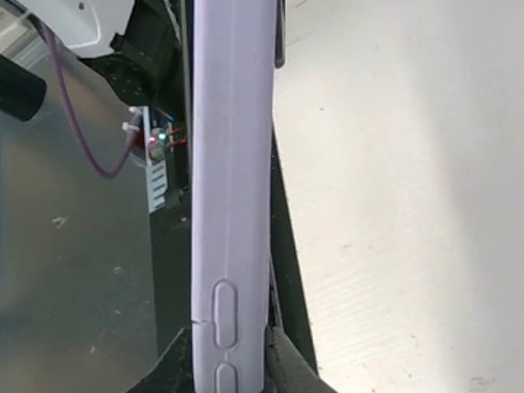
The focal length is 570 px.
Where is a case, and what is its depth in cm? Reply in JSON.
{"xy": [233, 137], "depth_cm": 9.3}
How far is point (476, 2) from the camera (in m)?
0.438
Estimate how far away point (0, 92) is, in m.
0.746
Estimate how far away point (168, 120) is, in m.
0.602
